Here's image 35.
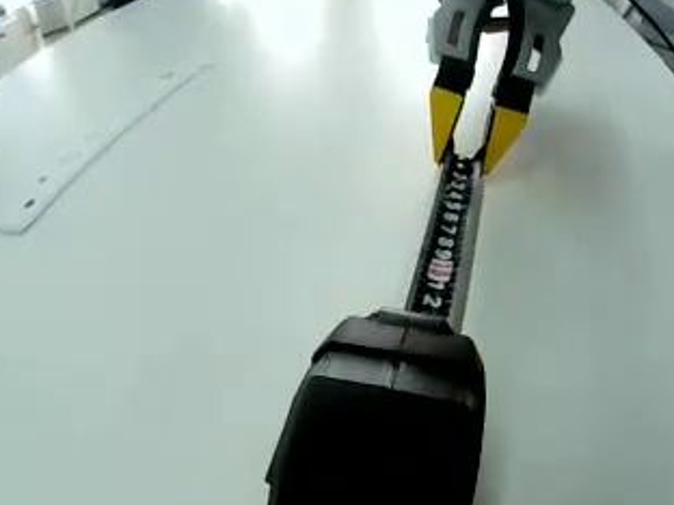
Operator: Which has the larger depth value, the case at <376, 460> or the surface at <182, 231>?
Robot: the surface at <182, 231>
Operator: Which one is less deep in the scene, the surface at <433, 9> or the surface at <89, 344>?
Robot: the surface at <89, 344>
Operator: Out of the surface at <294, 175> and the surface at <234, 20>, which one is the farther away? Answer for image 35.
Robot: the surface at <234, 20>
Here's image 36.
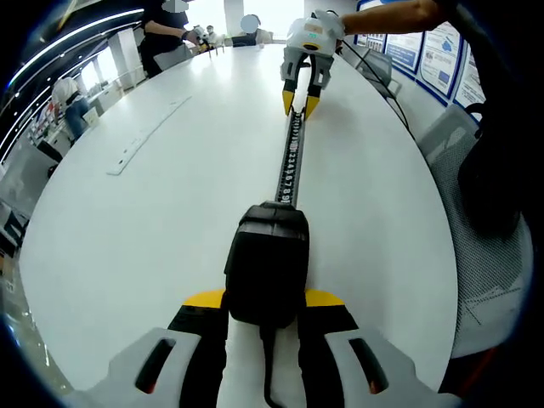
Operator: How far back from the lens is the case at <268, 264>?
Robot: 79 millimeters
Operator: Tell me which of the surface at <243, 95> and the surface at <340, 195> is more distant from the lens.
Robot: the surface at <243, 95>
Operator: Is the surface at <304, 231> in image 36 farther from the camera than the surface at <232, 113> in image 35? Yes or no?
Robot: no
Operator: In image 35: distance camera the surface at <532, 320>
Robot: 206 millimeters
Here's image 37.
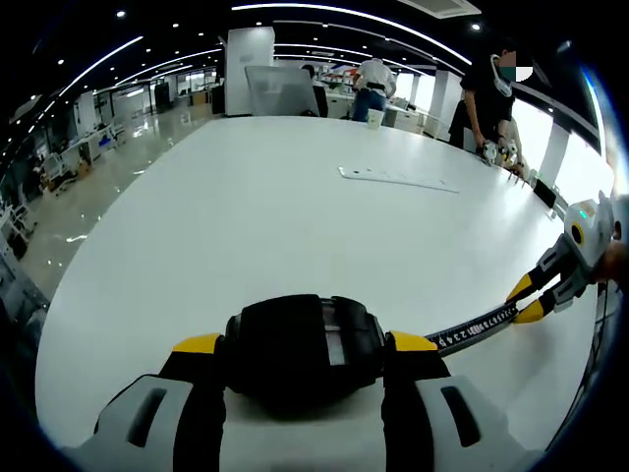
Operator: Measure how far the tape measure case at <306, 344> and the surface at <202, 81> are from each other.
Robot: 6206 millimeters
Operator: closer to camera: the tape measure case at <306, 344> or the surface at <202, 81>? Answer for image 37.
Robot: the tape measure case at <306, 344>
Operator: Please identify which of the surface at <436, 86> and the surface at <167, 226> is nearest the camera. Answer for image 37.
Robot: the surface at <167, 226>
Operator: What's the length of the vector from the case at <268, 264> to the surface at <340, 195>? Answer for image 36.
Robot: 164 millimeters
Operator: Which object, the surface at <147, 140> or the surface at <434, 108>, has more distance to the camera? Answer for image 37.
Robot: the surface at <434, 108>
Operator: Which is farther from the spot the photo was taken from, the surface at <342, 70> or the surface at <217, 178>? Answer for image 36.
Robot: the surface at <342, 70>
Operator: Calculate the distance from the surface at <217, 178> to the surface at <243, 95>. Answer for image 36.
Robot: 283 millimeters
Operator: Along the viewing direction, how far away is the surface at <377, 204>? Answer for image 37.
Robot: 312 millimeters
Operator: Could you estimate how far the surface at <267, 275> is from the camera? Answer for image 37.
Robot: 199 millimeters
